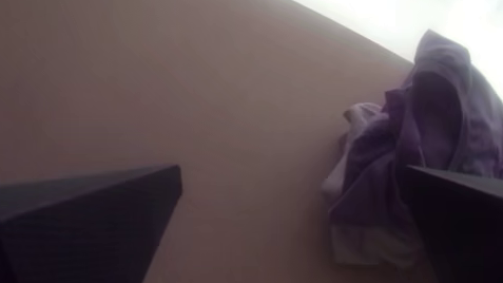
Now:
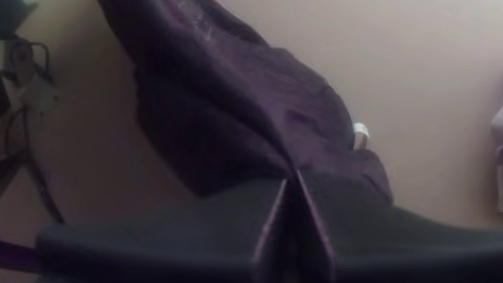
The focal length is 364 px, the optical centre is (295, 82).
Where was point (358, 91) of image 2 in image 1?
[198, 159]
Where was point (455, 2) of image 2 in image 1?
[292, 71]
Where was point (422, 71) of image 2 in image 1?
[258, 139]
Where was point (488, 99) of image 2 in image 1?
[322, 163]
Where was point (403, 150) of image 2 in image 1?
[242, 213]
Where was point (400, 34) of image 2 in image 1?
[238, 103]
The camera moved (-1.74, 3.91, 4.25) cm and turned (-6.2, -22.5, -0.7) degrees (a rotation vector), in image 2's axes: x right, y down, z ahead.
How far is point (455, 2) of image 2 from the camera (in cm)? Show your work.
In image 1: (292, 71)
Lens distortion: too large to triangulate
Depth by eye ≈ 48.3 cm
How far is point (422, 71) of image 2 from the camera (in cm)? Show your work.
In image 1: (258, 139)
Lens distortion: too large to triangulate
Depth by eye ≈ 44.1 cm
